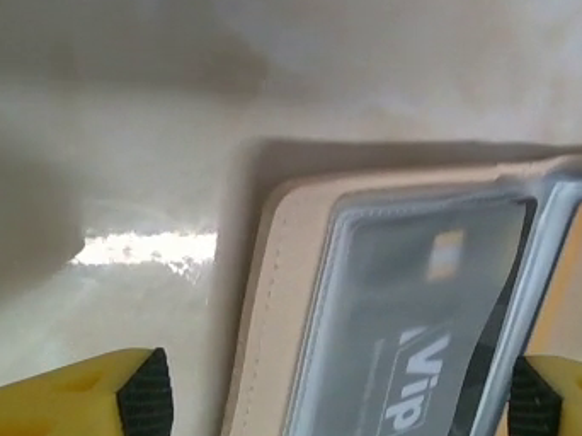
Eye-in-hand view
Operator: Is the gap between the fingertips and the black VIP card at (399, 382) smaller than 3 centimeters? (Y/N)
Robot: N
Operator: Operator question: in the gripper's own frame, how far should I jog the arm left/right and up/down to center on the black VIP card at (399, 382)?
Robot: right by 1.3 centimeters; down by 4.2 centimeters
